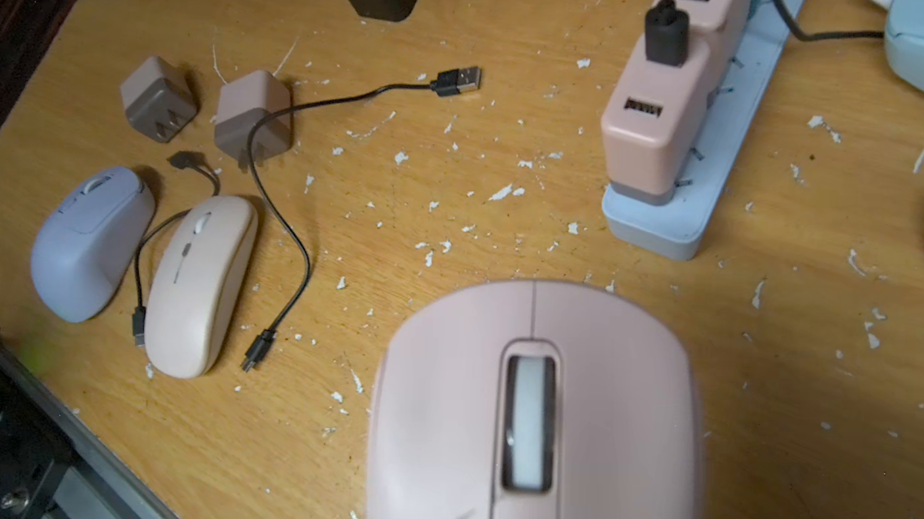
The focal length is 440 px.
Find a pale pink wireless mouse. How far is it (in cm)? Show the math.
Pixel: (531, 463)
Endpoints: (367, 492), (702, 492)
Apparent span = 702 − 367 = 335 px
Actual span ≈ 5.3 cm
Distance = focal length × actual span / apparent span = 440 × 5.3 / 335 = 7.0 cm
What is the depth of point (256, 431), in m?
0.25
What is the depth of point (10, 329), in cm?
34.9
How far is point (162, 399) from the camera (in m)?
0.28
